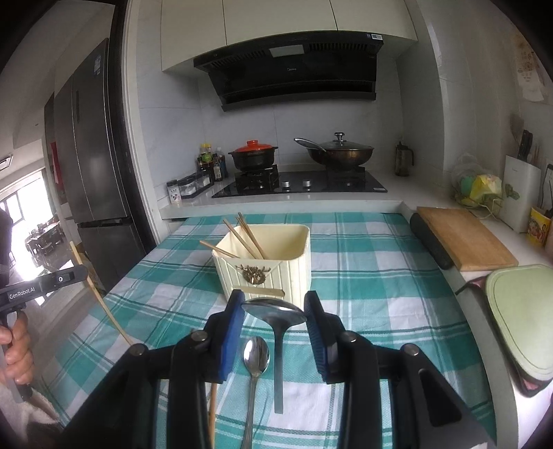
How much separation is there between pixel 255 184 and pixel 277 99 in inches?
20.70

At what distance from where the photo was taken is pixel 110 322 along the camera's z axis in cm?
35.0

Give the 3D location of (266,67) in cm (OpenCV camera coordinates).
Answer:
(-4.9, -82.3, 89.0)

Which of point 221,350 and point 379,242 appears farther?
point 379,242

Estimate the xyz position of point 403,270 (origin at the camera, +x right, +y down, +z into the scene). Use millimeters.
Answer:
(300, 103, 428)

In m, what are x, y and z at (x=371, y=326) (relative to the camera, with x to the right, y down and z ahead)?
(0.166, 0.174, 0.315)

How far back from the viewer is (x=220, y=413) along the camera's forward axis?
0.198 m

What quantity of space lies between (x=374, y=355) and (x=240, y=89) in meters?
1.267

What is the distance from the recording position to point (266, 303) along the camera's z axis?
114mm

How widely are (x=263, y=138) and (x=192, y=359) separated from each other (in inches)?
52.22

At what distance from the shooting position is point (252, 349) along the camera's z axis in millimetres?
284

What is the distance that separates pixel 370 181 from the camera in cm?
92.0

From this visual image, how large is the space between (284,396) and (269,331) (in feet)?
0.418

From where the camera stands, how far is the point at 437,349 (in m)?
0.229

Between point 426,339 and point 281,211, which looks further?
point 281,211

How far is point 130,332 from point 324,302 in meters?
0.416

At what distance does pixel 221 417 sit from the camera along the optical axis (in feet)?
0.631

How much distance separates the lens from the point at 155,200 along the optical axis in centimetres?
87.8

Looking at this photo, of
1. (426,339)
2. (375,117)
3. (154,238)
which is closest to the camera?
(426,339)

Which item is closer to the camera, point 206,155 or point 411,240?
point 411,240

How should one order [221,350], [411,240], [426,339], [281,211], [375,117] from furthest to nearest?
[375,117] > [281,211] > [411,240] > [426,339] > [221,350]

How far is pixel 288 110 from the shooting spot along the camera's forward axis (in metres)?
1.149

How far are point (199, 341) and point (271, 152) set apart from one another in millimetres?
1024
